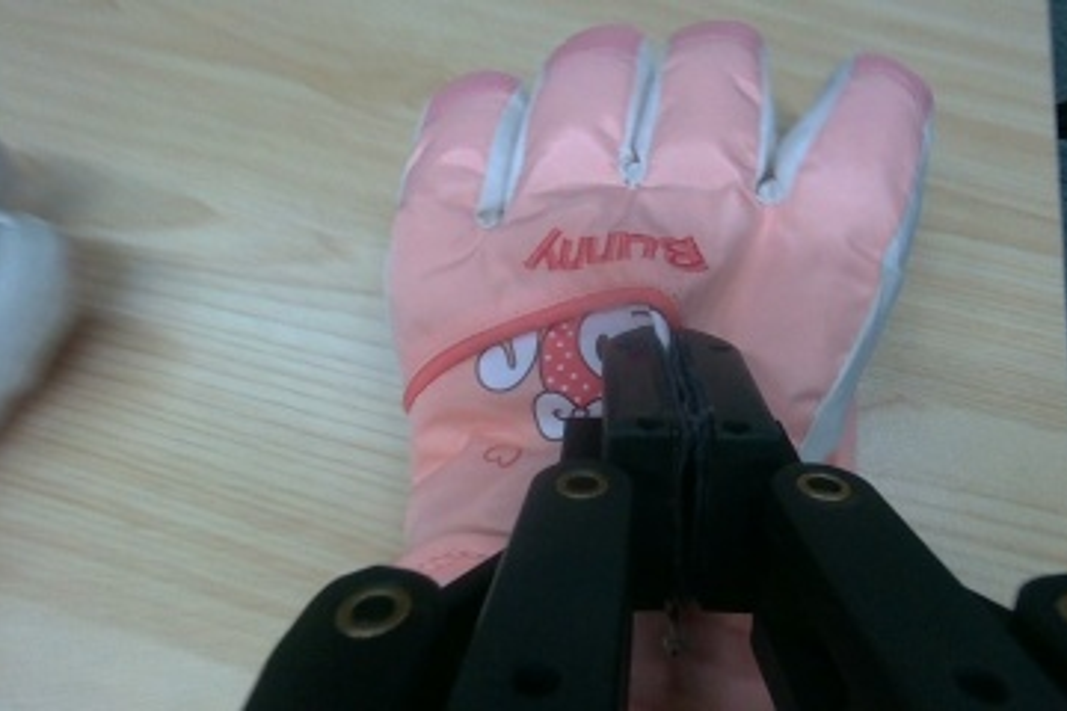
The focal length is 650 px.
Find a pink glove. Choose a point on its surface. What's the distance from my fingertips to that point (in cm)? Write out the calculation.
Where the fingertips would meet: at (651, 392), depth ≈ 11.2 cm
Pink glove: at (612, 211), depth ≈ 13.2 cm
Forward = object depth − fingertip depth = 13.2 − 11.2 = 2.0 cm
Right of the fingertips ≈ -0.6 cm
Down from the fingertips ≈ -3.6 cm
Total distance = √(forward² + right² + down²) = √(2.0² + (-0.6)² + (-3.6)²) = 4.2 cm
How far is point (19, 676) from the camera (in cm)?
12.0
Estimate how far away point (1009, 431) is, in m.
0.155
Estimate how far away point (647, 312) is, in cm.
12.0
